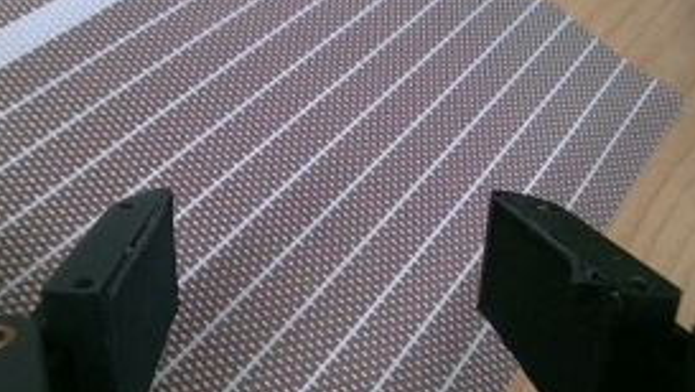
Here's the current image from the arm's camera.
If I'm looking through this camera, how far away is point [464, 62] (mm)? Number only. 190
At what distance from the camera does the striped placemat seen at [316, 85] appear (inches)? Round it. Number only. 7
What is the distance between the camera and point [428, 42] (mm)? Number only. 189
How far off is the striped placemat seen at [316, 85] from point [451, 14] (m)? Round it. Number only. 0.06
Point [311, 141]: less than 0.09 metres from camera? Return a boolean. False
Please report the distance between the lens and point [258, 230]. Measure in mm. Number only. 141
